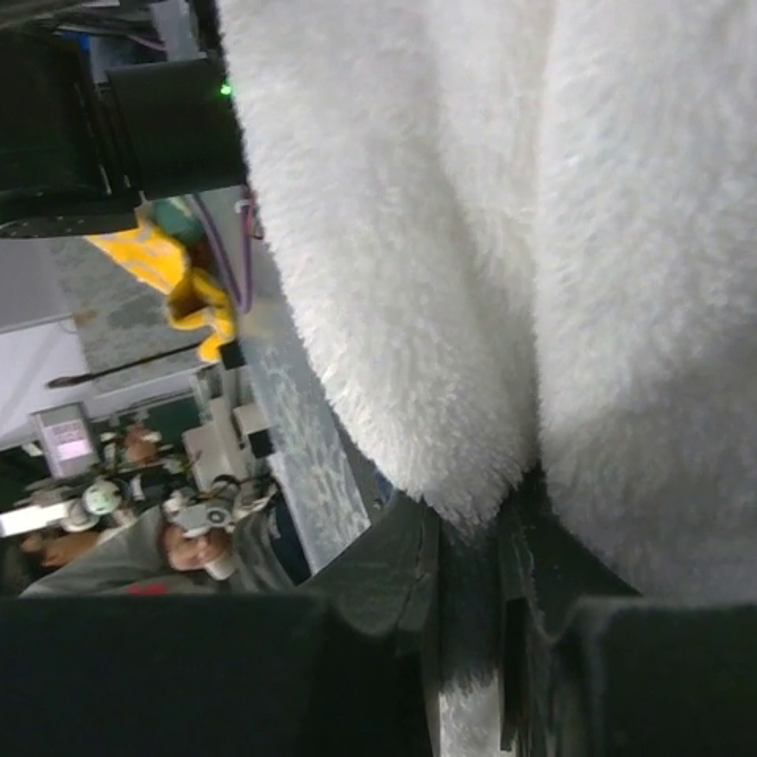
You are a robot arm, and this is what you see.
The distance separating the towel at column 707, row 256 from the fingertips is 7.2 centimeters.
